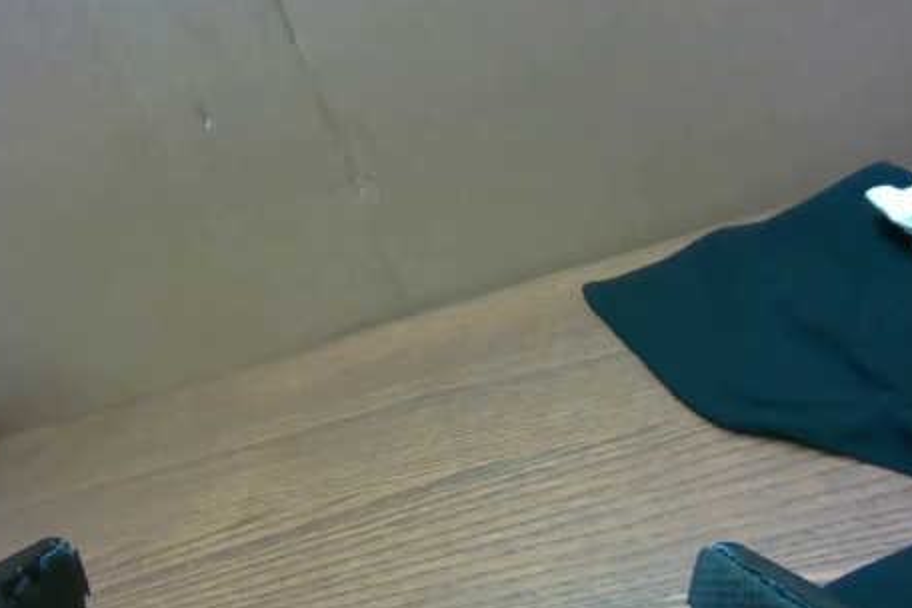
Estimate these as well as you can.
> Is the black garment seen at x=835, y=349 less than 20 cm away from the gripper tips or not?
no
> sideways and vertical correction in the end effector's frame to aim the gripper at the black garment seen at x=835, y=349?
right 25.5 cm and down 8.8 cm
